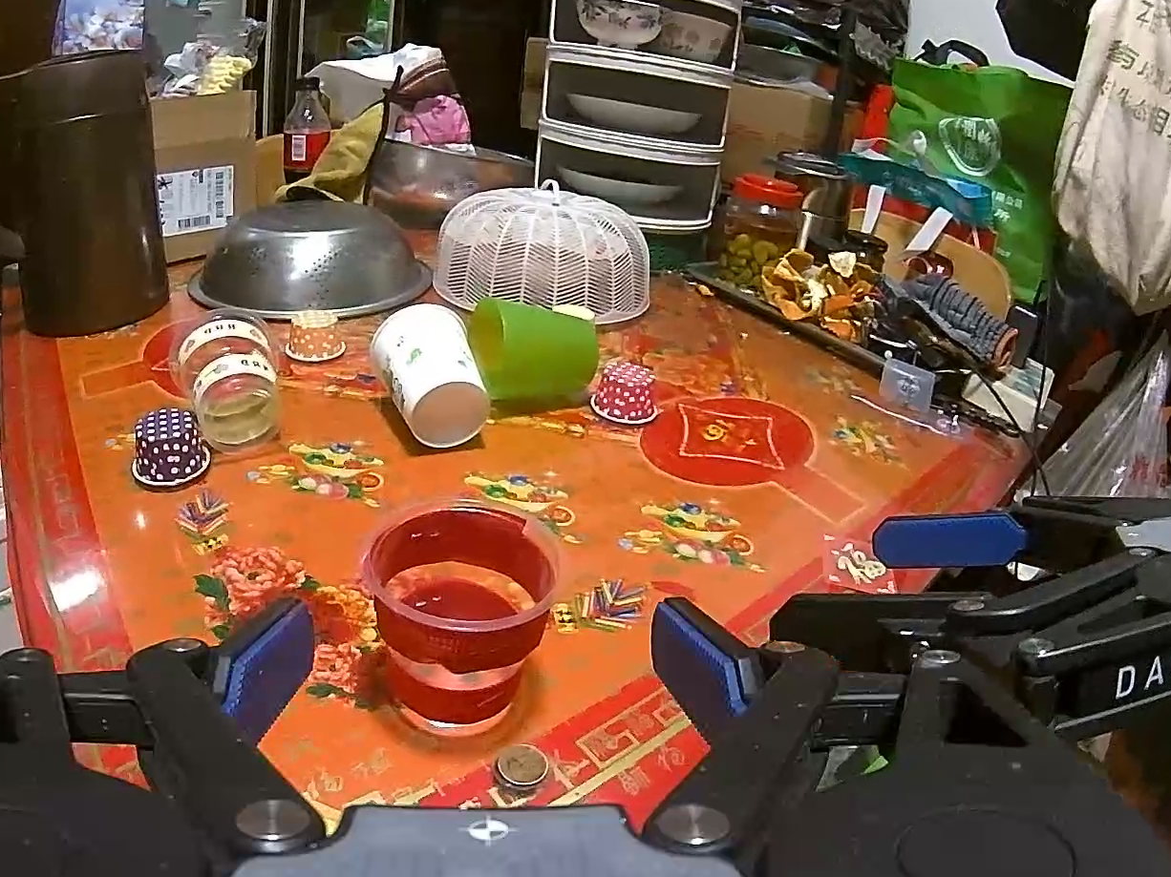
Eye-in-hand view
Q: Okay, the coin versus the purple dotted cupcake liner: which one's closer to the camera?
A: the coin
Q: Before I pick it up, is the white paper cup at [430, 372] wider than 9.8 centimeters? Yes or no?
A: no
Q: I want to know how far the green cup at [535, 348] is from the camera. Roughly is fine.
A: 47 centimeters
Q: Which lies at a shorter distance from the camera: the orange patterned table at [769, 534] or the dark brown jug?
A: the orange patterned table
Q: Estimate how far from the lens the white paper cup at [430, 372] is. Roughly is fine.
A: 42 centimeters
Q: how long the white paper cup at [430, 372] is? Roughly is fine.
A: 10 centimeters
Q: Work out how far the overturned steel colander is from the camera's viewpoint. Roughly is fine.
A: 63 centimeters
